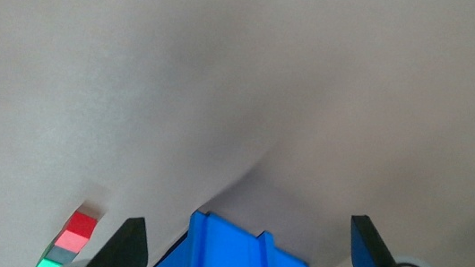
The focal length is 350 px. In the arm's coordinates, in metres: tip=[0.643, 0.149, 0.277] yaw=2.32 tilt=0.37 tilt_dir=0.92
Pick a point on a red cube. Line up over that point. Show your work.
Red cube: at (82, 224)
Going straight down, the gripper lands at: (244, 38)
Offset right in the picture ~ -0.242 m
Offset up in the picture ~ -0.260 m
Picture right, in the arm's axes = (cos(yaw), sin(yaw)) = (cos(2.32), sin(2.32)) = (-0.681, 0.732)
Picture up, in the arm's axes = (-sin(yaw), cos(yaw)) = (-0.732, -0.681)
Move = offset right * picture right + offset up * picture up = -0.242 * (-0.681, 0.732) + (-0.260) * (-0.732, -0.681) = (0.355, 0.000) m
New position = tip + move = (0.643, 0.149) + (0.355, 0.000) = (0.998, 0.149) m
Distance to move = sqrt(0.355**2 + 0.000**2) = 0.355 m
Already lined up (within 0.02 m)? 0.355 >= 0.02, so no
